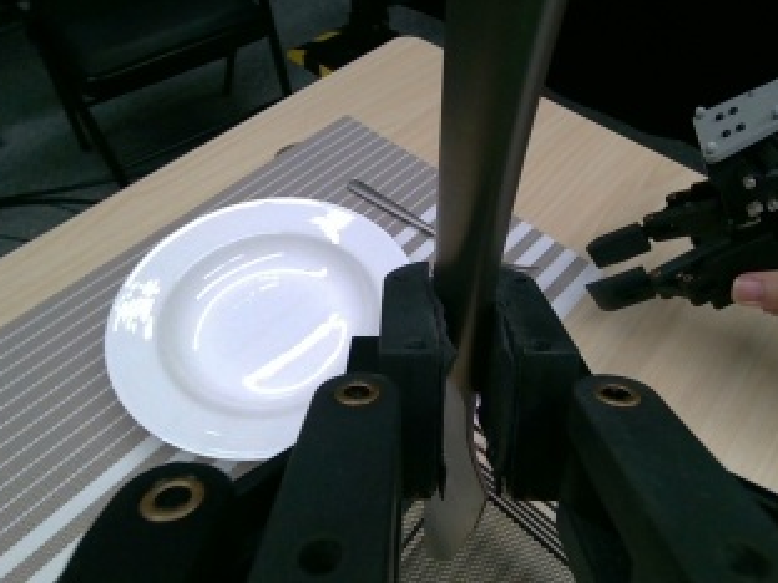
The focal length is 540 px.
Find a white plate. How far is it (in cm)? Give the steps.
Pixel: (248, 300)
Edges: (154, 435), (325, 205)
Apparent span = sqrt((325 - 154)**2 + (435 - 205)**2) = 287 px
Real span ~ 20.5 cm
Depth = focal length * real span / apparent span = 540 * 20.5 / 287 = 38.6 cm
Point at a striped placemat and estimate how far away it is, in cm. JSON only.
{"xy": [16, 444], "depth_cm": 34.2}
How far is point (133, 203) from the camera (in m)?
0.476
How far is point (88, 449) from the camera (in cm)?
34.2
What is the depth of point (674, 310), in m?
0.423
